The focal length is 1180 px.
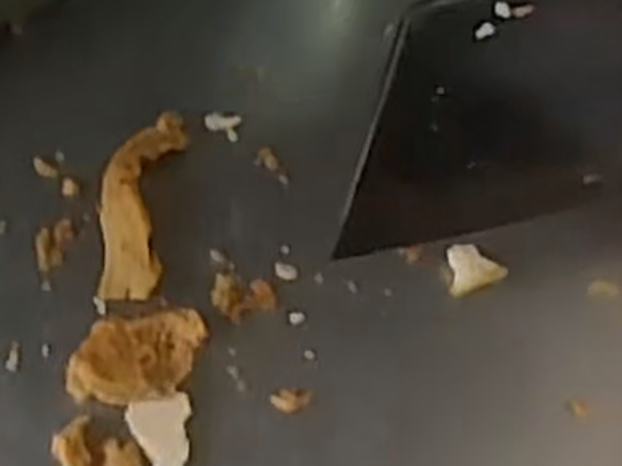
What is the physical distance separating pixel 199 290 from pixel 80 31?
0.12 metres

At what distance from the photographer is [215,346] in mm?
443

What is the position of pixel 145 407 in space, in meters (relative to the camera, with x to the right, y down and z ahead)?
(-0.060, 0.063, 0.423)

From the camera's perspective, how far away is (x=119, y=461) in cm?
41.7

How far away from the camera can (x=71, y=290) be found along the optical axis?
44.4cm

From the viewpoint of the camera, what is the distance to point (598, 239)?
0.47m

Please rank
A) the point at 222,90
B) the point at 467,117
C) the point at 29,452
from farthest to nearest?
the point at 222,90
the point at 29,452
the point at 467,117

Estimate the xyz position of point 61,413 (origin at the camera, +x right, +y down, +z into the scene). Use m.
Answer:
(-0.091, 0.066, 0.427)

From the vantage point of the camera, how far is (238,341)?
44.5 centimetres

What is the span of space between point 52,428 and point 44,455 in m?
0.01

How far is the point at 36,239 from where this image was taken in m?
0.45

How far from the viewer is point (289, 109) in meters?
0.49

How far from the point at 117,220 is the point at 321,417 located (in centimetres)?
10.7

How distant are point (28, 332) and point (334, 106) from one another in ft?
0.52

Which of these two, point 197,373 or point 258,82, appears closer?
point 197,373

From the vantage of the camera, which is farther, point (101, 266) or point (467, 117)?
point (101, 266)

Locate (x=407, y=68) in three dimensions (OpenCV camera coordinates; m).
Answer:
(0.025, -0.043, 0.315)

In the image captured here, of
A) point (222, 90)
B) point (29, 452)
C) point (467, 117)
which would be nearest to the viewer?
point (467, 117)

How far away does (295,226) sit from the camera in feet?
1.52

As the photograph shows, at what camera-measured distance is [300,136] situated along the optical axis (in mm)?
483

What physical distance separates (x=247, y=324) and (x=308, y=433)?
0.156ft

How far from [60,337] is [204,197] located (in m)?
0.08
